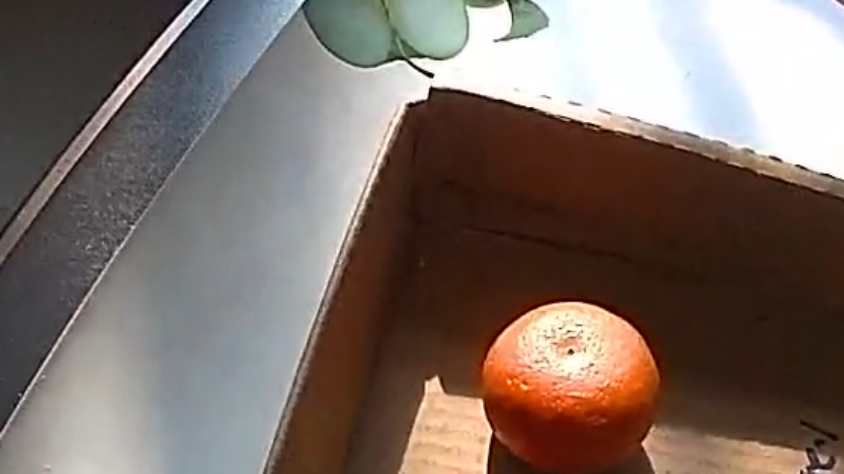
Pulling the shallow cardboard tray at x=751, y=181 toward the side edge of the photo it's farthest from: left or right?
left

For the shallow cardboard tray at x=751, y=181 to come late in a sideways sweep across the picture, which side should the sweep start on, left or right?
left

